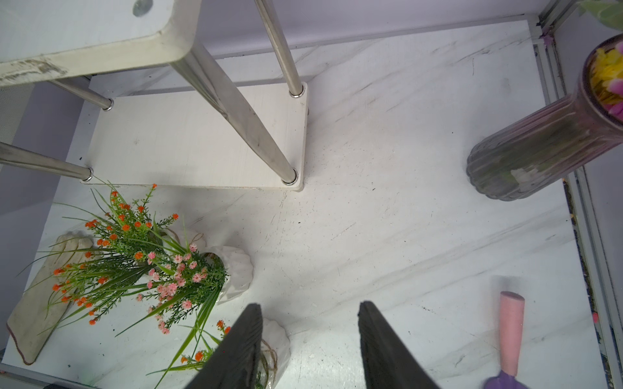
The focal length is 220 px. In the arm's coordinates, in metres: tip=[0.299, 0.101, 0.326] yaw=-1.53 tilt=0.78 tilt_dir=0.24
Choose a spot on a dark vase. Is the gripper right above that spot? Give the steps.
Dark vase: pixel (559, 138)
Going straight down, the gripper lands at: (342, 275)
Error right in the picture ≈ 0.245 m
Error up in the picture ≈ 0.140 m
Picture right, in the arm's axes = (cos(yaw), sin(yaw)) = (cos(-1.53), sin(-1.53)) = (0.041, -0.999)
Picture up, in the arm's axes = (-sin(yaw), cos(yaw)) = (0.999, 0.041)
Move = error right × picture right + error up × picture up = 0.245 × (0.041, -0.999) + 0.140 × (0.999, 0.041) = (0.150, -0.239) m
New position = tip + move = (0.299, 0.101) + (0.150, -0.239) = (0.449, -0.138) m
Distance to move = √(0.150² + (-0.239)²) = 0.282 m
Lined up (within 0.02 m)? 0.282 ≥ 0.02, so no
